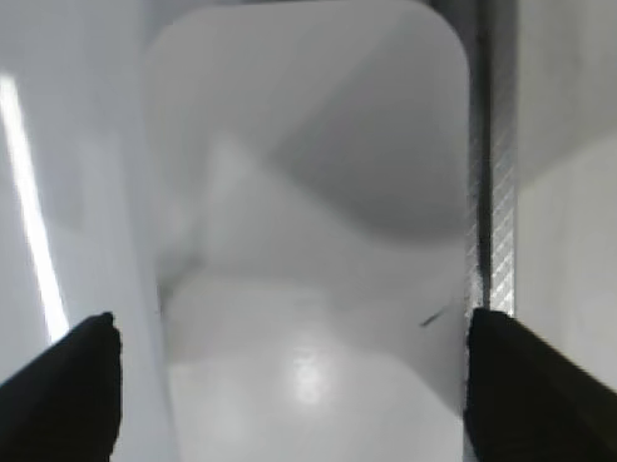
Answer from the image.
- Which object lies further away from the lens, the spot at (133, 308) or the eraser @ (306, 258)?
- The spot at (133, 308) is more distant.
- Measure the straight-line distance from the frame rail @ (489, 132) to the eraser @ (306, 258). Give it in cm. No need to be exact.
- Looks like 6 centimeters.
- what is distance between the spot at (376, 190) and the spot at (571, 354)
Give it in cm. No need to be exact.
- Around 9 centimeters, point to point.
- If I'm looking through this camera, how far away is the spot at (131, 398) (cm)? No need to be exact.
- Maybe 17 centimeters.
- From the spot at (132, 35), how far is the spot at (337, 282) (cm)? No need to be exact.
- roughly 8 centimeters
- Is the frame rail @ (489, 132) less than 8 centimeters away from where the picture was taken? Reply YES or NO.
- NO
